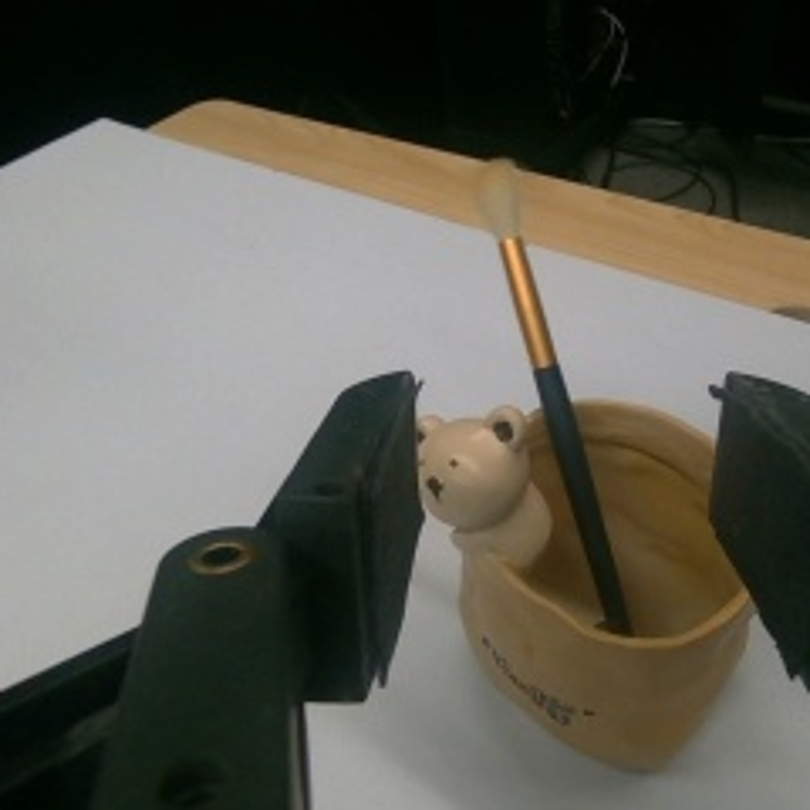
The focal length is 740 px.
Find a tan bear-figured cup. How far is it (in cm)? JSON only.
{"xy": [619, 693], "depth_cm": 16.9}
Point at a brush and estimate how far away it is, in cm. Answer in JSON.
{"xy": [551, 396], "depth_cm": 19.7}
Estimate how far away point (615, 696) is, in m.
0.171
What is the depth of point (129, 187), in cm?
49.3
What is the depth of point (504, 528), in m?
0.171
